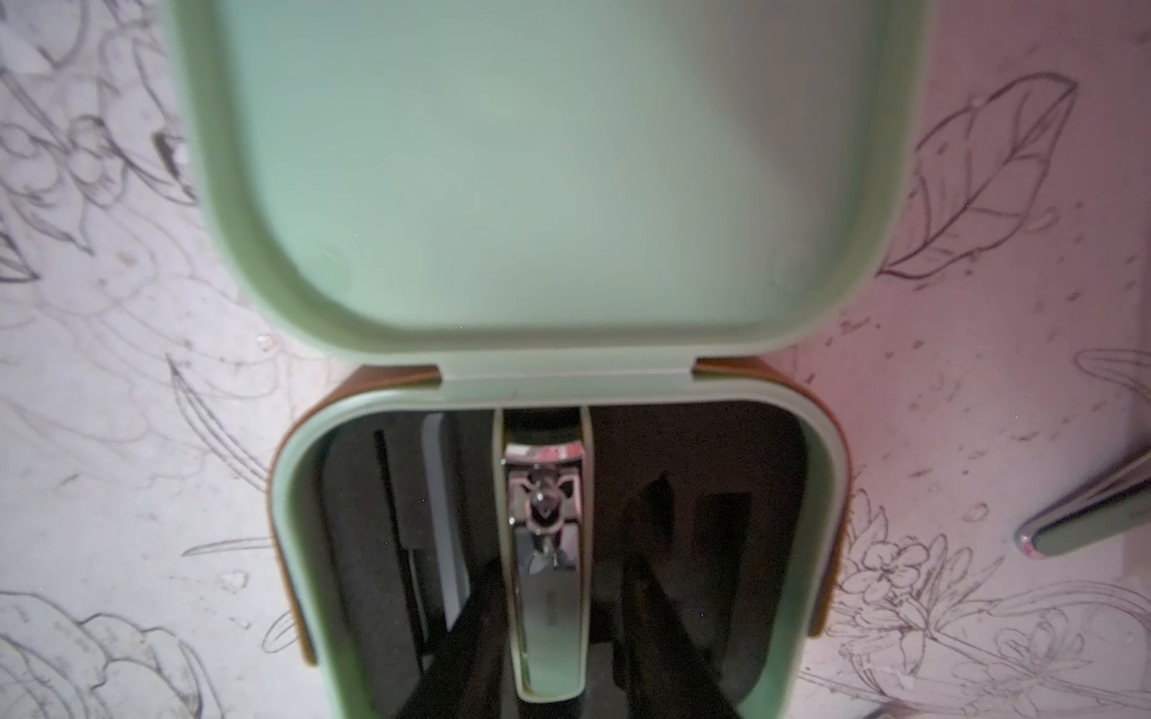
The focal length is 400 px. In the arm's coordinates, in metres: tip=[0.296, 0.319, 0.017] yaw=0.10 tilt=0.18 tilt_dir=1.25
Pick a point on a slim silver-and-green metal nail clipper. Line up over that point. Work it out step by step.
Slim silver-and-green metal nail clipper: at (547, 598)
Where the gripper would land: (569, 580)
Gap right in the image ≈ -0.006 m
Gap up in the image ≈ 0.005 m (as if seen from straight overhead; perspective puts the point's pixel below the landing spot)
Image right, in the arm's axes = (cos(yaw), sin(yaw)) = (cos(0.10), sin(0.10)) = (0.995, 0.100)
Image up, in the arm's axes = (-sin(yaw), cos(yaw)) = (-0.100, 0.995)
Move = gap right * image right + gap up * image up = -0.006 * (0.995, 0.100) + 0.005 * (-0.100, 0.995) = (-0.006, 0.004) m
Target = tip + move = (0.296, 0.319) + (-0.006, 0.004) = (0.290, 0.323) m
Length of the move = sqrt((-0.006)^2 + 0.004^2) = 0.007 m
Lined up before the move (within 0.02 m)? 0.007 < 0.02, so yes
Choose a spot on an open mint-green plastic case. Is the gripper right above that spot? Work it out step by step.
Open mint-green plastic case: at (292, 498)
Where the gripper would land: (569, 580)
Gap right in the image ≈ -0.050 m
Gap up in the image ≈ 0.031 m
Image right, in the arm's axes = (cos(yaw), sin(yaw)) = (cos(0.10), sin(0.10)) = (0.995, 0.100)
Image up, in the arm's axes = (-sin(yaw), cos(yaw)) = (-0.100, 0.995)
Move = gap right * image right + gap up * image up = -0.050 * (0.995, 0.100) + 0.031 * (-0.100, 0.995) = (-0.053, 0.026) m
Target = tip + move = (0.296, 0.319) + (-0.053, 0.026) = (0.243, 0.345) m
Length of the move = sqrt((-0.053)^2 + 0.026^2) = 0.059 m
Lined up (within 0.02 m)? 0.059 >= 0.02, so no
